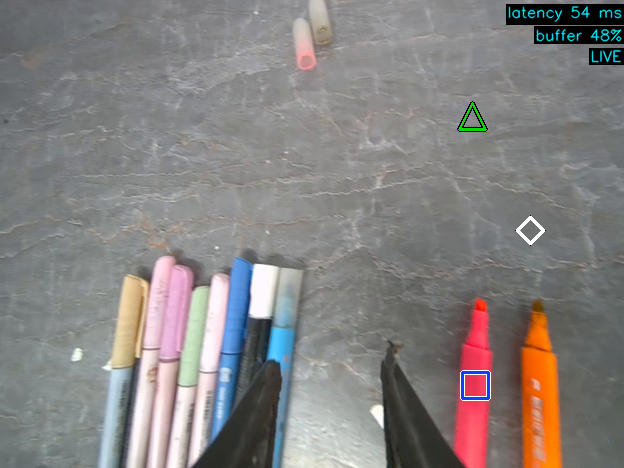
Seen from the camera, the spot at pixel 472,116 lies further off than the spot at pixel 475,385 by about two inches.
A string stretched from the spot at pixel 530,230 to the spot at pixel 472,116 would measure three inches.
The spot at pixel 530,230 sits six inches from the camera.
